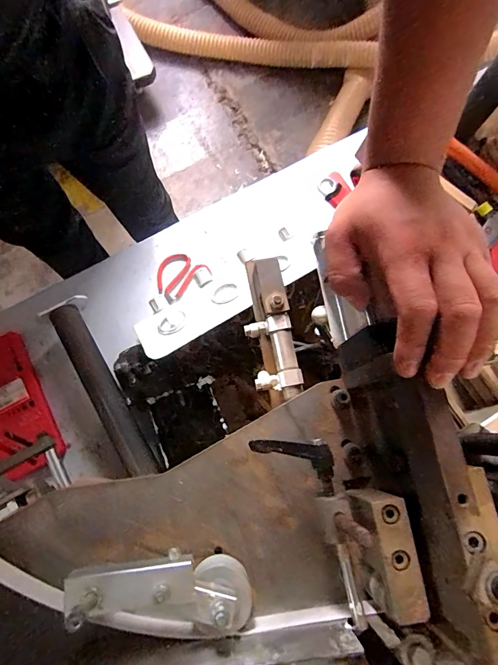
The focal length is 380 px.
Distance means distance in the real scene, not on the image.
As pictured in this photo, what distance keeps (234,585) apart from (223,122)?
1.63 metres

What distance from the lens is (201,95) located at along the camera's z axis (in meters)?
1.54

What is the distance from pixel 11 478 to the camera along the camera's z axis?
59.6 centimetres

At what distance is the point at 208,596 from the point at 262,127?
1613 millimetres

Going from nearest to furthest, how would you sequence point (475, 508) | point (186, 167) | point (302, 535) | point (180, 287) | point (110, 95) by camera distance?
point (475, 508)
point (302, 535)
point (110, 95)
point (180, 287)
point (186, 167)

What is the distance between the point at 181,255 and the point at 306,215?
0.796ft

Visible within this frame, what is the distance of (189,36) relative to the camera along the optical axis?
5.171ft

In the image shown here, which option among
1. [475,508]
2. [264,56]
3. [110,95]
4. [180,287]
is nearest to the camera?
[475,508]

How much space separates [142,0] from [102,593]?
2.22 m

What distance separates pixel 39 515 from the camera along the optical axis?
1.031 feet

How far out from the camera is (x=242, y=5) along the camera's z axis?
5.489 ft

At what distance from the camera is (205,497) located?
32.8 centimetres

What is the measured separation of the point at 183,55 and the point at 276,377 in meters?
1.73

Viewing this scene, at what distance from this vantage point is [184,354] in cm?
65.3

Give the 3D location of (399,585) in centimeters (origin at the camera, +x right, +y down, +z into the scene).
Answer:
(10.4, 17.7, 27.1)

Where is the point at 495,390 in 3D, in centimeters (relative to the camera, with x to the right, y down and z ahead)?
(25.2, 6.0, 40.5)

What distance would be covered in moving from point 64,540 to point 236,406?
383 mm

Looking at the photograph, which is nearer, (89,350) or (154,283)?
(89,350)

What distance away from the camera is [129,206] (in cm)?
72.3

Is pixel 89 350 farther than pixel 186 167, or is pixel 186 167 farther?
pixel 186 167

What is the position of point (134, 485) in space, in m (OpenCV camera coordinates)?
(-0.100, 0.133, 0.325)

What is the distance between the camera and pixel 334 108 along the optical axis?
58.00 inches

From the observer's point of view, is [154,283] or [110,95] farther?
[154,283]
